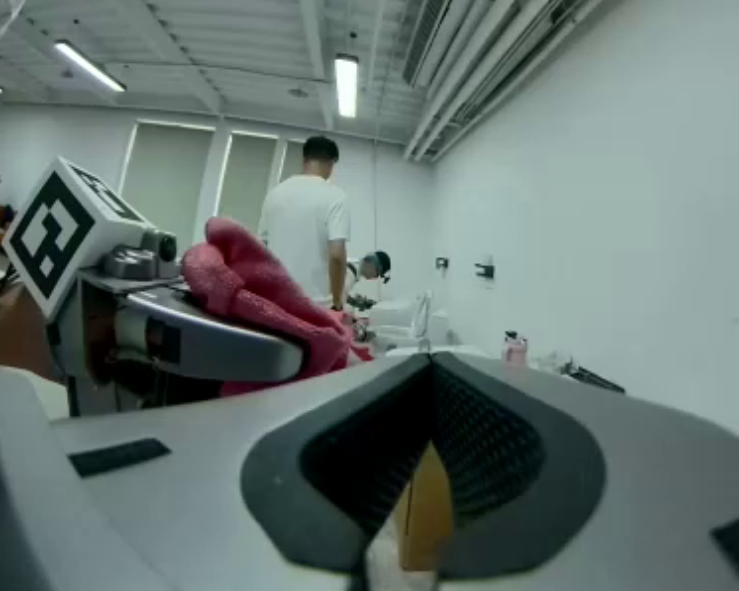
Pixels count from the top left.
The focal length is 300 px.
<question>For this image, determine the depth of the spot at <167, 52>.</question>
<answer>2.283 m</answer>
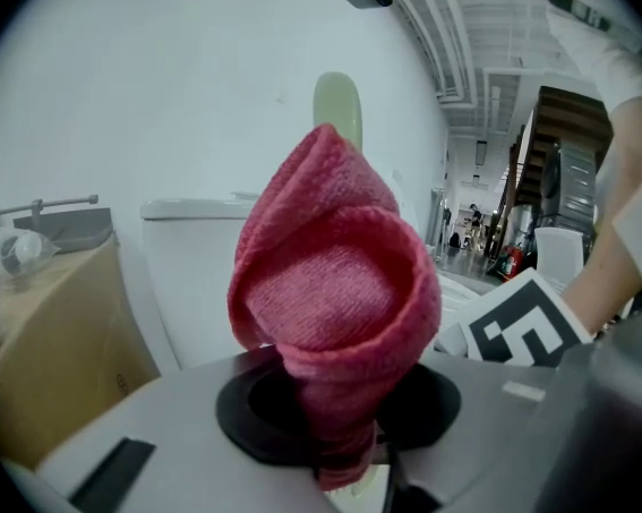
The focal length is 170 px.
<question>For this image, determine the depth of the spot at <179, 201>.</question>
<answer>0.193 m</answer>
